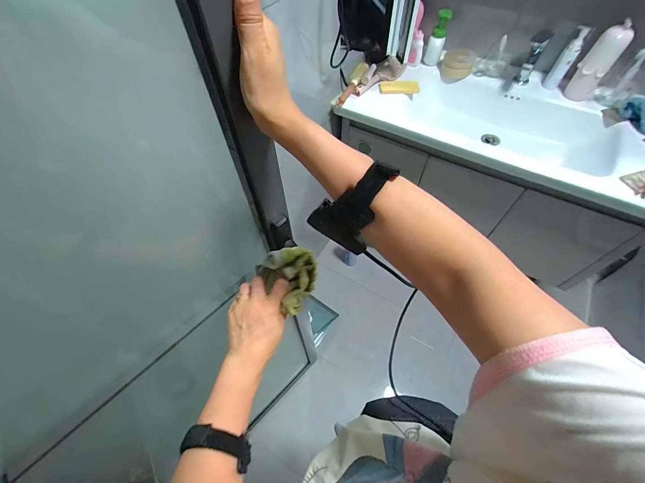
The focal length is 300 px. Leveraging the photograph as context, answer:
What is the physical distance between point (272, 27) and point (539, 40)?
1025mm

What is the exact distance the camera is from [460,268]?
0.24 m

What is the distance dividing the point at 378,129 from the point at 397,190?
90.0 cm

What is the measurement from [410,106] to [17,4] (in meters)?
1.41

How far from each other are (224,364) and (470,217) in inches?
44.75

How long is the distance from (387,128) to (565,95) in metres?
0.59

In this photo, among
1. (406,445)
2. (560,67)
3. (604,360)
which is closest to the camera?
(604,360)

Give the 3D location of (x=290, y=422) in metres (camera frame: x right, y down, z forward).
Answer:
(-0.129, 0.727, 1.195)

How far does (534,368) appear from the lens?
0.19 meters

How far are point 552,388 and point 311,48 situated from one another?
884 mm

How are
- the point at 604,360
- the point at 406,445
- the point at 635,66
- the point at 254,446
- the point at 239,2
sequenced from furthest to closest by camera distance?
the point at 254,446 > the point at 635,66 > the point at 406,445 > the point at 239,2 > the point at 604,360

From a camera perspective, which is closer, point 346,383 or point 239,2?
point 239,2

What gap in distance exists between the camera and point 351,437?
38.7 centimetres

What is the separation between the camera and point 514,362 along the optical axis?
0.20 metres

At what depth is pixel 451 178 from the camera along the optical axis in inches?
42.05

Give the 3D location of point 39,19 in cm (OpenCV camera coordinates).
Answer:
(-40.7, -31.9, 42.8)

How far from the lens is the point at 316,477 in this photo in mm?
387

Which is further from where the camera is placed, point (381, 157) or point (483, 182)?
point (381, 157)

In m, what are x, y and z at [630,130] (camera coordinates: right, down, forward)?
(0.893, -0.323, 0.862)

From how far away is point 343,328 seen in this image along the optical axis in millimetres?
1404

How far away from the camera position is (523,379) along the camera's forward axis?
19.0 cm

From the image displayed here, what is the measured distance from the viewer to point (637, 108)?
855 millimetres

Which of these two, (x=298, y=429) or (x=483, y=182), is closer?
(x=483, y=182)
